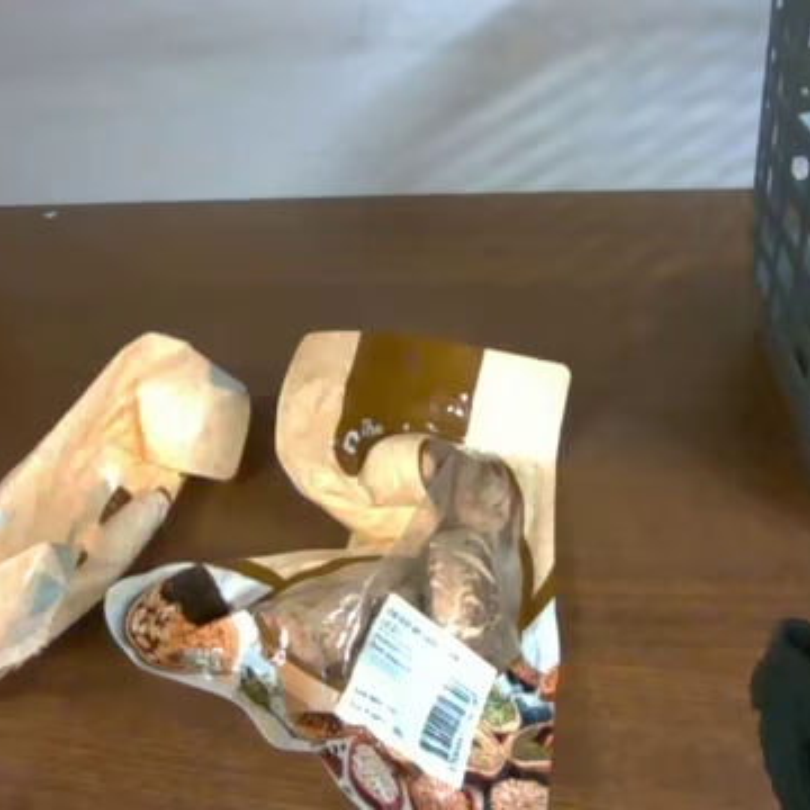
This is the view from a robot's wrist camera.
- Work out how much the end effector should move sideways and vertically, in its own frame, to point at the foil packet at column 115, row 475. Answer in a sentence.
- You'd move 5.0 inches to the left and 4.0 inches down.
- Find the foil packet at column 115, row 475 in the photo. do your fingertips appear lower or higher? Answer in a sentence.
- The fingertips are lower in the photo.
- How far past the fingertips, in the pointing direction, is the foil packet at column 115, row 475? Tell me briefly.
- Roughly 8.3 inches ahead of the tips.
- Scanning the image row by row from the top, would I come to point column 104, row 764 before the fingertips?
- No.
